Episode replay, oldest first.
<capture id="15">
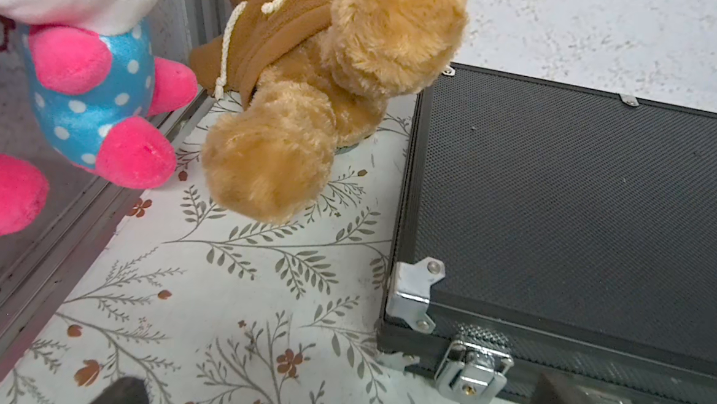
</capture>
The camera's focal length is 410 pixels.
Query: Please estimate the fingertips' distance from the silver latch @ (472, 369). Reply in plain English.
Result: The gap between the jaw tips and the silver latch @ (472, 369) is about 3.8 in.
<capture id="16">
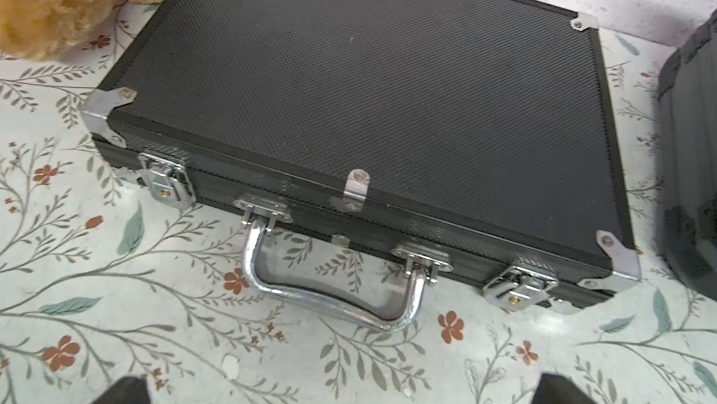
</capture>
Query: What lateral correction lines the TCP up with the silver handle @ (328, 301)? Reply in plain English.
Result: Relative to the jaws, the side-to-side position of the silver handle @ (328, 301) is 0.5 in left.
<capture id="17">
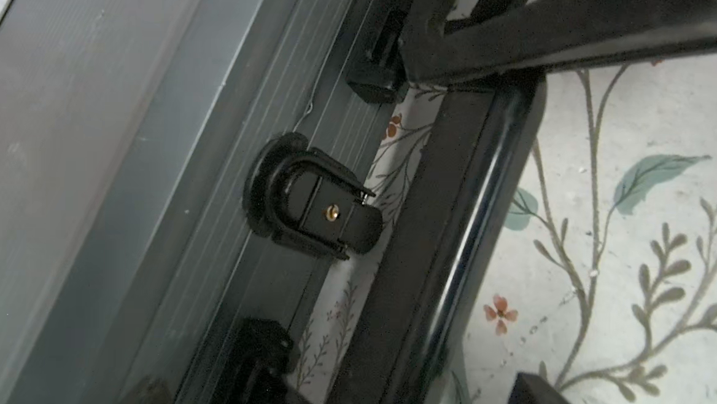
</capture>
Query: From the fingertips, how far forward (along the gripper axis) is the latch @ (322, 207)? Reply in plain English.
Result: The fingertips would draw level with the latch @ (322, 207) after a forward move of 1.8 in.
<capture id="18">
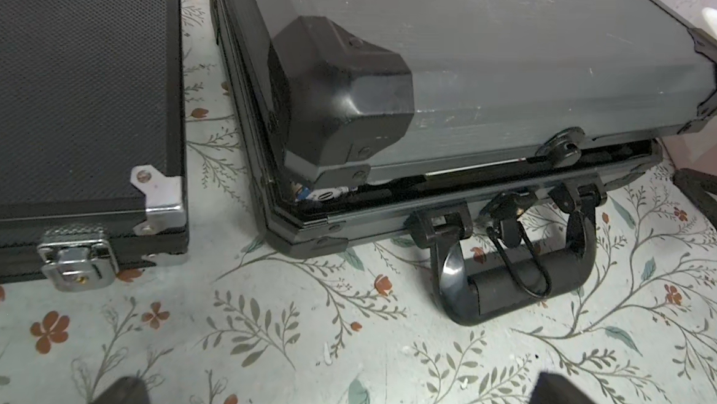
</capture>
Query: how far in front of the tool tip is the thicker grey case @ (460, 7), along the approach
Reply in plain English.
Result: In the pointing direction, the distance still to close between the jaws and the thicker grey case @ (460, 7) is 6.1 in.
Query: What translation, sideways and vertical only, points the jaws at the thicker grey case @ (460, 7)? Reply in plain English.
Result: Aligning the claw with the thicker grey case @ (460, 7) in the end effector's frame takes 2.2 in right and 2.3 in up.
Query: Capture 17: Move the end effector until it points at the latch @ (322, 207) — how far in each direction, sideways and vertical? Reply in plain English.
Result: Depth aside, aligning with the latch @ (322, 207) needs a move of 0.4 in left and 0.8 in up.
